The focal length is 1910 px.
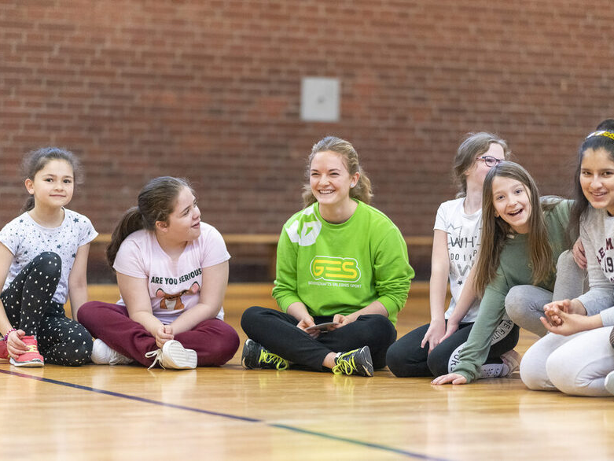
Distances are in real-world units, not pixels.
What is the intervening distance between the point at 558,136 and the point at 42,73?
12.1 feet

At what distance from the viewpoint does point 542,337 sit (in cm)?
544

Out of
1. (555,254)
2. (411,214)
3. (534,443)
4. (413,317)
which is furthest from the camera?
(411,214)

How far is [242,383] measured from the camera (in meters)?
5.02

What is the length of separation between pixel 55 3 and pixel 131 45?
541 millimetres

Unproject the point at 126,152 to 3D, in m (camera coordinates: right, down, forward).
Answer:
(-1.04, -0.45, 10.98)

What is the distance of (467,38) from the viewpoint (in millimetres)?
12123

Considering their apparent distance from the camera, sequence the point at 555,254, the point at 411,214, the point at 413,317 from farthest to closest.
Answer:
1. the point at 411,214
2. the point at 413,317
3. the point at 555,254

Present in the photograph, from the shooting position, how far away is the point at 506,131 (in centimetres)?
1233

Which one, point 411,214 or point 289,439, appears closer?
point 289,439

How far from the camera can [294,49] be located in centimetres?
1150

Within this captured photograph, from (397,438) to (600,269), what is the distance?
1.57 m

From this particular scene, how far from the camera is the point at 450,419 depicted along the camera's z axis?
3.87m

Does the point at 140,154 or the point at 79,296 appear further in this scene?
the point at 140,154

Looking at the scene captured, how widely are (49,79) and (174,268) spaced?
16.2 ft

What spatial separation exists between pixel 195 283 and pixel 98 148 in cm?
501

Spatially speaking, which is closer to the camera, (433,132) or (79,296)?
(79,296)

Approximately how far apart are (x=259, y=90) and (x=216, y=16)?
0.54 meters

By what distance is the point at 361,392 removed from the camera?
4.70m

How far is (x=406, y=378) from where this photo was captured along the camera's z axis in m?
5.45

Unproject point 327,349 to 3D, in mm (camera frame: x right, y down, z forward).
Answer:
(60, 347, 5570)

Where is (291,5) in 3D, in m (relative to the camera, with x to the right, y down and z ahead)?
(-0.09, -1.35, 11.48)

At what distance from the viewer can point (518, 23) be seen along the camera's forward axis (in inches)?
485
